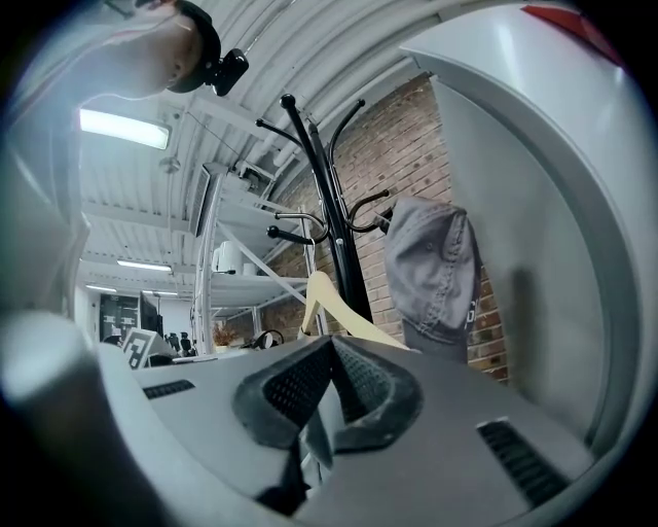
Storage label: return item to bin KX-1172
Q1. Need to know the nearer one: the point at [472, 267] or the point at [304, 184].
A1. The point at [472, 267]

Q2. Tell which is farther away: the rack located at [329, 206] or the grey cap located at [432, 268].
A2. The rack

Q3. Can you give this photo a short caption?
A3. Gripper near a coat stand

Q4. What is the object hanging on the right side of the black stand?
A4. It is a grey cap.

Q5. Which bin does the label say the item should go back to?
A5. Bin KX-1172

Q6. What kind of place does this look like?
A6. It looks like an indoor workspace with a brick wall, a white ribbed ceiling and bright strip lights.

